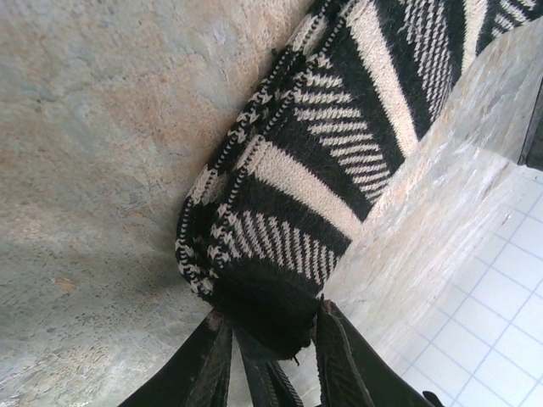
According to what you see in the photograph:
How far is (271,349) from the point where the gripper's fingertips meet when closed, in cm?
1.6

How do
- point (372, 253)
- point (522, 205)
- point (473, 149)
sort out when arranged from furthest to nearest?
point (522, 205) > point (473, 149) > point (372, 253)

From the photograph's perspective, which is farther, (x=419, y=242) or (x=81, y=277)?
(x=419, y=242)

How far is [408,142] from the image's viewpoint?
13.6cm

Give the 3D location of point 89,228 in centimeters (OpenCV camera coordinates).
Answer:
(-3.9, 0.5, 7.2)

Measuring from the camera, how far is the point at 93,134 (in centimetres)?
6.2

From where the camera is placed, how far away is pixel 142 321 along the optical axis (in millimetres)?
98

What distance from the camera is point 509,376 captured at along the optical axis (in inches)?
25.38

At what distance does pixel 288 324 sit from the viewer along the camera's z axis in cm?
10.7

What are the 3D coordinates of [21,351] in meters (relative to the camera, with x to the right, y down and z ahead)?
(-0.058, 0.034, 0.076)

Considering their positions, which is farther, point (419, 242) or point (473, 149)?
point (419, 242)

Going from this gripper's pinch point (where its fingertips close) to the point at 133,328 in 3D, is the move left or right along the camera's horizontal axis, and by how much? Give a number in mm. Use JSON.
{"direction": "left", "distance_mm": 42}

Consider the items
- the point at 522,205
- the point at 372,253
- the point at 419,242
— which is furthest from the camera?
the point at 522,205

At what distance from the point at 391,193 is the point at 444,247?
0.745 ft

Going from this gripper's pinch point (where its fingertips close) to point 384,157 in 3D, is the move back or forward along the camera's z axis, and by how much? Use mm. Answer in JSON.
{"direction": "forward", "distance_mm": 33}

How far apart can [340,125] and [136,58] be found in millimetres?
59

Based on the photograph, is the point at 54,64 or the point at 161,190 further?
the point at 161,190

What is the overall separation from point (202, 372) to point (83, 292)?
3.6 cm

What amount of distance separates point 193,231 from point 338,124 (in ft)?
0.167

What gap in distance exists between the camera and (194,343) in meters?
0.069

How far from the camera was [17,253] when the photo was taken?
0.210 feet

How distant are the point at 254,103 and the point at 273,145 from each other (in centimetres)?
1.1

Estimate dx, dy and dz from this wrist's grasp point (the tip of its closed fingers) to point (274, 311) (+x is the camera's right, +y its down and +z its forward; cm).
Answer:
(0.0, 0.0, 0.8)

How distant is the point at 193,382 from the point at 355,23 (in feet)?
0.285

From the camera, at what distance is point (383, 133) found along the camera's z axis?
119 mm

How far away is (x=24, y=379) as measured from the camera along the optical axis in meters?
0.081

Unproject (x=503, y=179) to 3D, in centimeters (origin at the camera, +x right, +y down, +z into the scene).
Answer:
(28.1, -3.1, 39.7)
